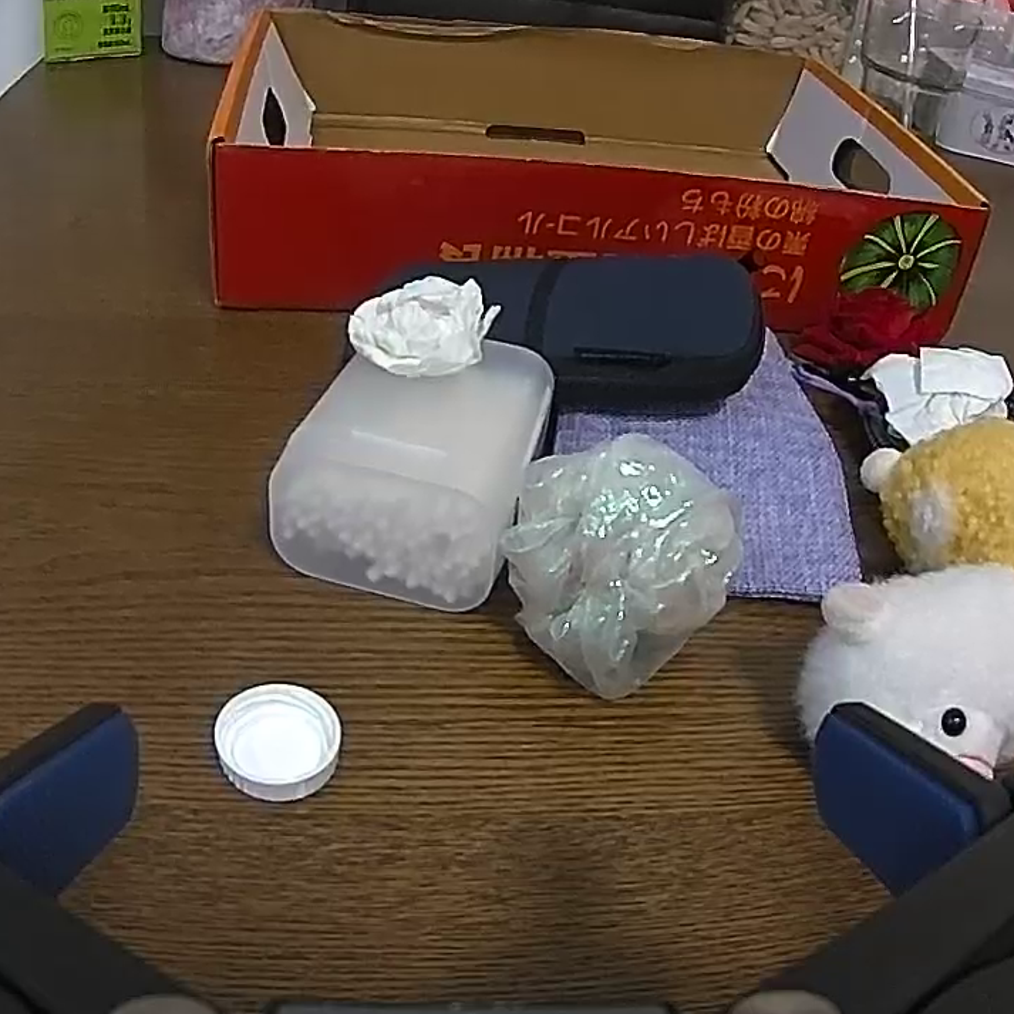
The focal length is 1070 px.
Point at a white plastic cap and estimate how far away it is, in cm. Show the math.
Position in the image: (278, 741)
Opposite edges: (214, 743), (342, 743)
Apparent span = 342 − 214 = 128 px
Real span ≈ 3.1 cm
Distance from the camera = focal length × real span / apparent span = 1070 × 3.1 / 128 = 25.9 cm
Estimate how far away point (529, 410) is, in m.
0.32
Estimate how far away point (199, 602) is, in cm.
29.4
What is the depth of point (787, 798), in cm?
25.6
